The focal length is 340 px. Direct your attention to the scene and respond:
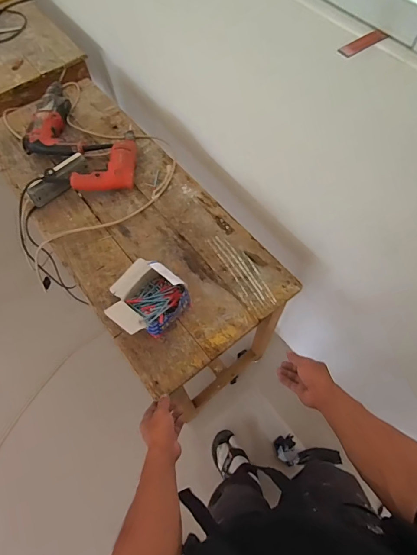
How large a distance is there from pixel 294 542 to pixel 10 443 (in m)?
1.277

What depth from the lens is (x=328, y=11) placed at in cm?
52.0

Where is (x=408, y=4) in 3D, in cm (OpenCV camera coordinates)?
(25.8, -35.2, 44.1)

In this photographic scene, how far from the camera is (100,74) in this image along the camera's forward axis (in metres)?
1.540

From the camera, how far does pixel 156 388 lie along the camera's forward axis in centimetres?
73.5

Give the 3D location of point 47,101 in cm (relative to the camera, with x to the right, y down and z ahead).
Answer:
(-51.5, -56.1, 108.8)

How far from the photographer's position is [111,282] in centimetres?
86.4

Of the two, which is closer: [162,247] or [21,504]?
[162,247]

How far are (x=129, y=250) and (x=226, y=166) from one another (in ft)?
1.369

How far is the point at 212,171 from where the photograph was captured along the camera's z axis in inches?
45.37

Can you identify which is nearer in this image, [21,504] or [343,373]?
[343,373]

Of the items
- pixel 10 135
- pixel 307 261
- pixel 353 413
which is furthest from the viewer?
pixel 10 135

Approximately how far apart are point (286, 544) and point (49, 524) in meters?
1.230

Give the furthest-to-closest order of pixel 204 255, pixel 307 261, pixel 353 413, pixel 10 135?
1. pixel 10 135
2. pixel 307 261
3. pixel 204 255
4. pixel 353 413

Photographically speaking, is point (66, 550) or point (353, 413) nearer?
point (353, 413)

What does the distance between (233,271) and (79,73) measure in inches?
41.15

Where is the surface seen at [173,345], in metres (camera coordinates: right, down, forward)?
(-0.080, 0.155, 0.779)

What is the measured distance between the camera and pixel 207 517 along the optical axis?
1.990 ft

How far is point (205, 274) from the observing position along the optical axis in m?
0.863

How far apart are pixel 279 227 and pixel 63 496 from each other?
3.969 feet

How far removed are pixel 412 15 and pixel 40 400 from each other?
57.89 inches

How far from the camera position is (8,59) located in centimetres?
126.9

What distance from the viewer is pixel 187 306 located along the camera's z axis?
808 millimetres
